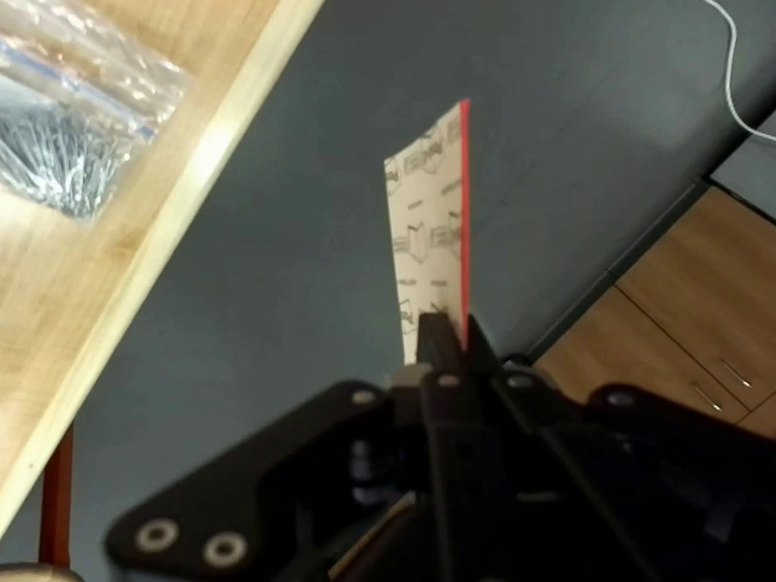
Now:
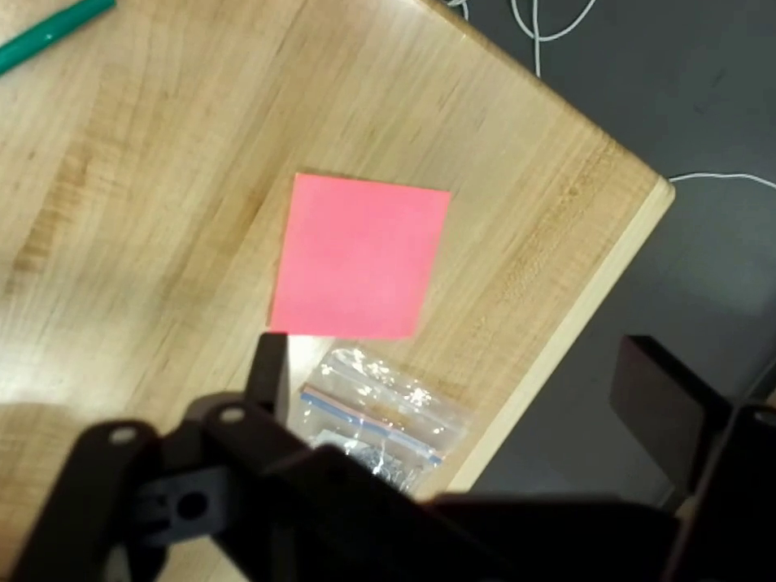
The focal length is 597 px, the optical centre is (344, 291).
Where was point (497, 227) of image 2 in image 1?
out of view
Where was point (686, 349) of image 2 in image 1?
[599, 178]
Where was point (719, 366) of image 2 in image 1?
[628, 197]
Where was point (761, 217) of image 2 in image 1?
[698, 40]
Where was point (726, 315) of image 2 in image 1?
[644, 146]
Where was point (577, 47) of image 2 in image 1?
out of view
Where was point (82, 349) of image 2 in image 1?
out of view
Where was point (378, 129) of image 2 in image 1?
out of view
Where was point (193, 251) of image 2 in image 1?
out of view
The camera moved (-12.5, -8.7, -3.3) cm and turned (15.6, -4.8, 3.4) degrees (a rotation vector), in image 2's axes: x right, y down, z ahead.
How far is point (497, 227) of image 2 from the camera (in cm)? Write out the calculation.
In image 1: out of view, so can't triangulate
Estimated depth ≈ 30.1 cm
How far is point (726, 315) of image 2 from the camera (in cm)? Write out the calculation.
In image 1: (644, 146)
Lens distortion: small
Without the rotation = (644, 146) rotated by (-15.6, 4.8, -3.4) degrees = (694, 289)
Disparity in x = 694 − 726 = -32 px
Pixels from centre = 694 − 344 = 350 px
Depth = (focal length × move right − pixels from centre × move ahead) / disparity = (597 × (-12.5) − 350 × (-3.3)) / (-32) = (-7462.5 − (-1155)) / (-32) = -6307.5 / (-32) = 197.1 cm
